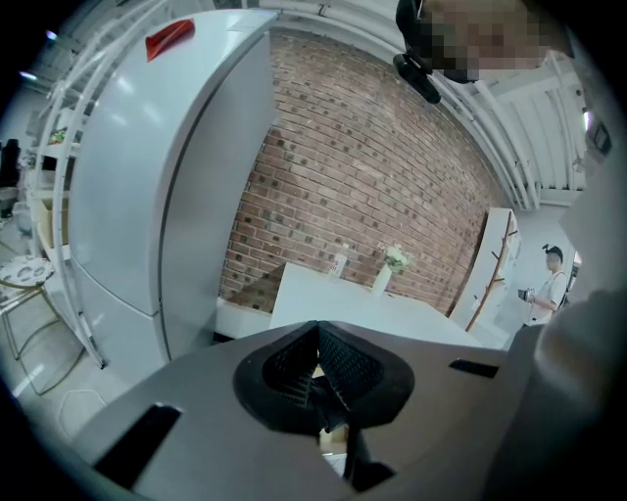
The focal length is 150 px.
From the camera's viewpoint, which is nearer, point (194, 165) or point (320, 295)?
point (194, 165)

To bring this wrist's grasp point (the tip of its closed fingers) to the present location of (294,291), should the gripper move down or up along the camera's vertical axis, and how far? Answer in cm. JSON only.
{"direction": "down", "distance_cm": 10.9}

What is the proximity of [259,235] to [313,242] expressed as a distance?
306 mm

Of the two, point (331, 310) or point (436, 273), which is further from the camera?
point (436, 273)

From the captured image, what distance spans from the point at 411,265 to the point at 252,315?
1.168 meters

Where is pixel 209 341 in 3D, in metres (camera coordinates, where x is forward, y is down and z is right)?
(0.731, 0.586, -0.667)

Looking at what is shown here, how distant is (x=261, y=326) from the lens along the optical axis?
874mm

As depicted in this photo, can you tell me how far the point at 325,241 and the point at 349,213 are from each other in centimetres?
21.2

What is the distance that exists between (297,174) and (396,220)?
2.235ft

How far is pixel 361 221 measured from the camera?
86.1 cm

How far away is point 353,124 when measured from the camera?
2.376 ft

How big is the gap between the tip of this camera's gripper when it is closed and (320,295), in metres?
0.517

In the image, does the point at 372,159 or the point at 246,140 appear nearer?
the point at 246,140

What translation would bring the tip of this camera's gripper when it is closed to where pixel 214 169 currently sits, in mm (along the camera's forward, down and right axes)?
(241, -283, -298)

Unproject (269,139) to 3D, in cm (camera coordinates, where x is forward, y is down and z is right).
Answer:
(68.7, -60.2, -24.5)

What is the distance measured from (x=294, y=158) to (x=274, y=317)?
77.1 cm

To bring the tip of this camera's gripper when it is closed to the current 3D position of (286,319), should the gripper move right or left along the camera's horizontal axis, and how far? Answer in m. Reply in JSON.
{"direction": "left", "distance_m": 0.083}

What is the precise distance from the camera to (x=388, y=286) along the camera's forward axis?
99.2 centimetres

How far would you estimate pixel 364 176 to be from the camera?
804 mm

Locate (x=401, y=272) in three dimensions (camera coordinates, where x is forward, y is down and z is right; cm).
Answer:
(98.5, 17.4, 63.1)

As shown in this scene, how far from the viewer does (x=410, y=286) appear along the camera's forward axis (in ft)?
3.378

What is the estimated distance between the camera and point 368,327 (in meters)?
0.480

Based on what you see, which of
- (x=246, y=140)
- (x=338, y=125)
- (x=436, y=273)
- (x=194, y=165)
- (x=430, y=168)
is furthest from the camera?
(x=436, y=273)

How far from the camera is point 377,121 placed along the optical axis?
735 millimetres

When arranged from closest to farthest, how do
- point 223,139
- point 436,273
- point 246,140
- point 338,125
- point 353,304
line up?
point 223,139, point 246,140, point 353,304, point 338,125, point 436,273

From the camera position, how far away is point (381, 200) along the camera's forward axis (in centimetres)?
84.9

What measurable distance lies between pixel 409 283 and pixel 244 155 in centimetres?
131.7
